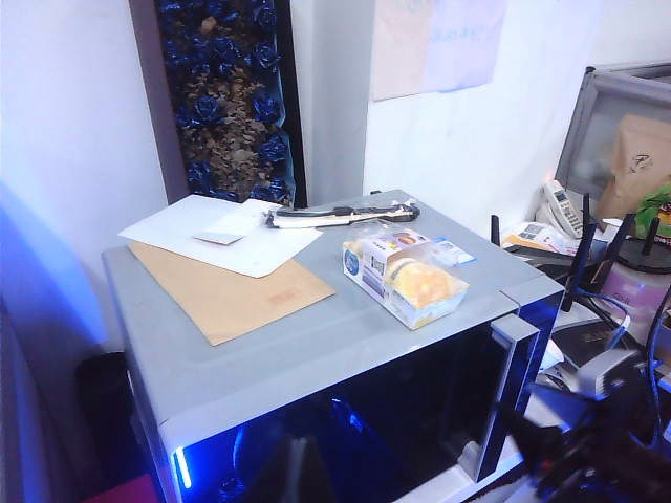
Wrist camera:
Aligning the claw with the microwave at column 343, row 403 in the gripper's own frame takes 1cm to the right and 25cm down.
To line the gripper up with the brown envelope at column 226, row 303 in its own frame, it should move 11cm to the left and 20cm down.
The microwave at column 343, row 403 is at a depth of 43cm.
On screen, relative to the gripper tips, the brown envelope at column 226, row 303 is higher.
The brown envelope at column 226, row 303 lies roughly 41cm from the fingertips.
